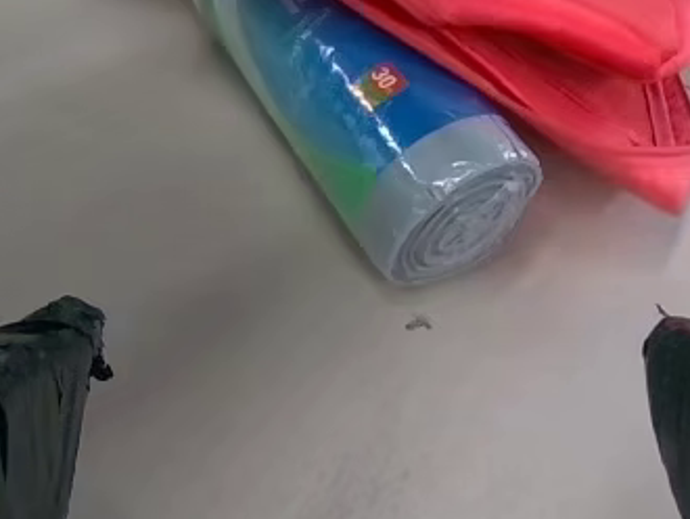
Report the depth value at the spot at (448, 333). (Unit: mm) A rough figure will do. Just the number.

245

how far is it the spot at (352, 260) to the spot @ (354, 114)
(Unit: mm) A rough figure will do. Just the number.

45

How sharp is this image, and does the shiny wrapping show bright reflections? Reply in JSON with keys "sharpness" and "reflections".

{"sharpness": "somewhat soft", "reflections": true}

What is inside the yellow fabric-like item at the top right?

The item at the top right is pinkish red, not yellow, and its contents can't be seen.

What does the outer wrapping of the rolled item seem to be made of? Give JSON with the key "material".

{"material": "plastic"}

